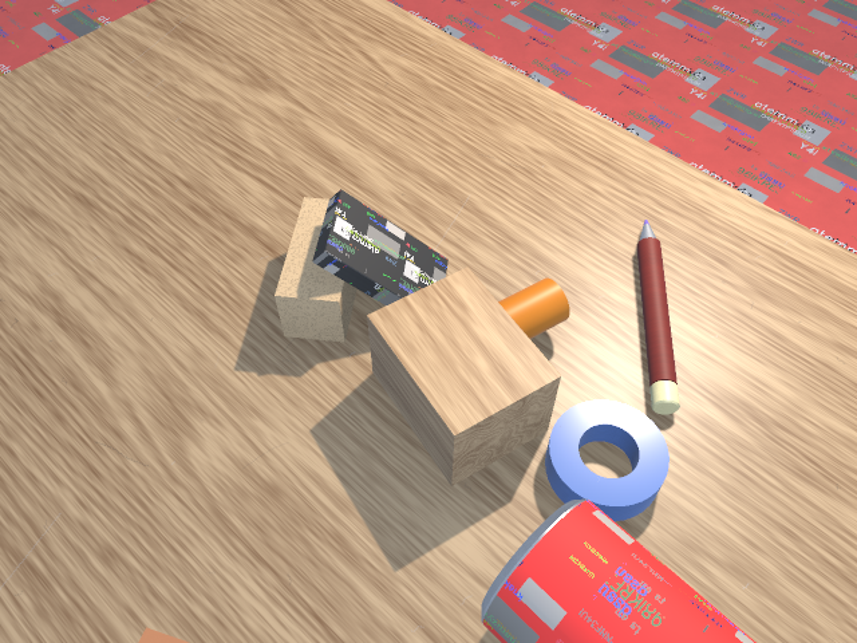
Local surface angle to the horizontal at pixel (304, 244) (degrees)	0
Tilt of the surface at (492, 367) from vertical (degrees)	90
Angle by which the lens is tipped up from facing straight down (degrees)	37
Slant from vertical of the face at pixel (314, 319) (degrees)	0
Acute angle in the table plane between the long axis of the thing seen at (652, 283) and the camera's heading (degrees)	5
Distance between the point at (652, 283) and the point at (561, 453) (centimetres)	14
